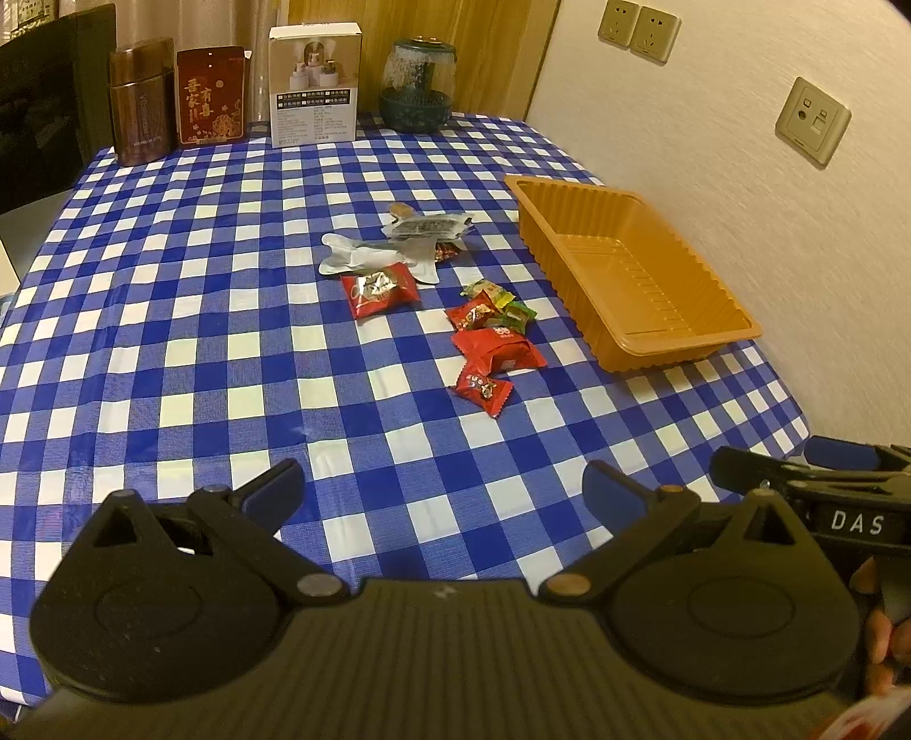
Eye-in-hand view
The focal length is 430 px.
**Can you tell how far the red snack packet at <374, 291> is from the camera (cm)? Tell me briefly.**
Its depth is about 36.2 centimetres.

**Is the red snack packet at <374, 291>'s width under 8 centimetres? Yes or no?**
yes

